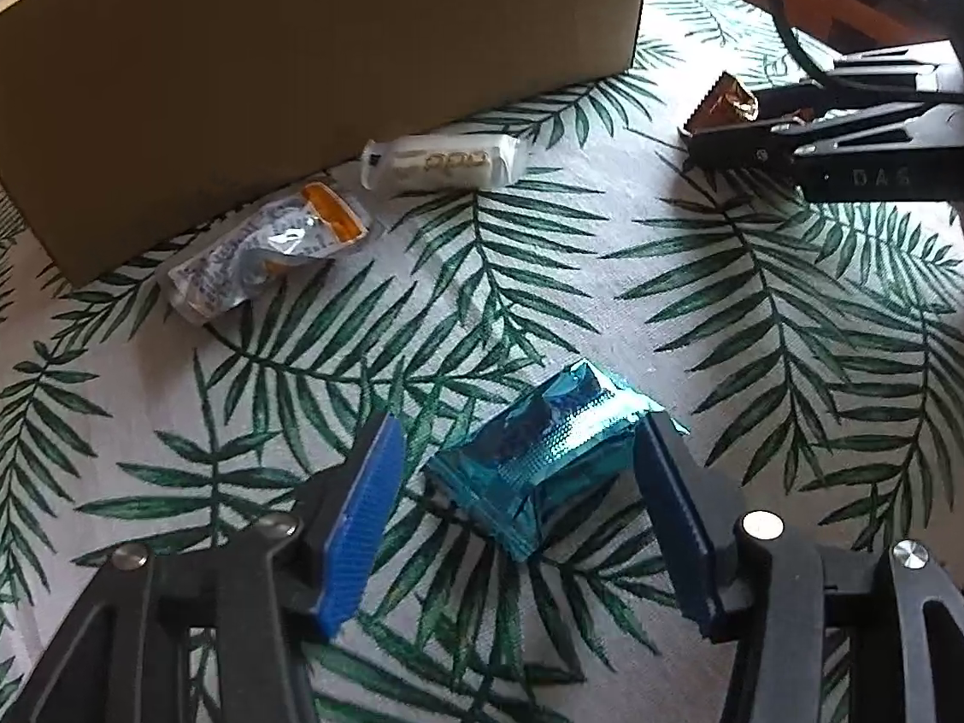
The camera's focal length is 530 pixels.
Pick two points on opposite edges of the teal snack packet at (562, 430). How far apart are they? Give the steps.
Physical size ≈ 5.4 cm
Endpoints: (466, 522), (617, 379)
Apparent size = √((617 - 466)² + (522 - 379)²) = 208 px
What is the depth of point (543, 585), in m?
0.114
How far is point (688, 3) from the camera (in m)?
0.362
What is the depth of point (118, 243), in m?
0.170
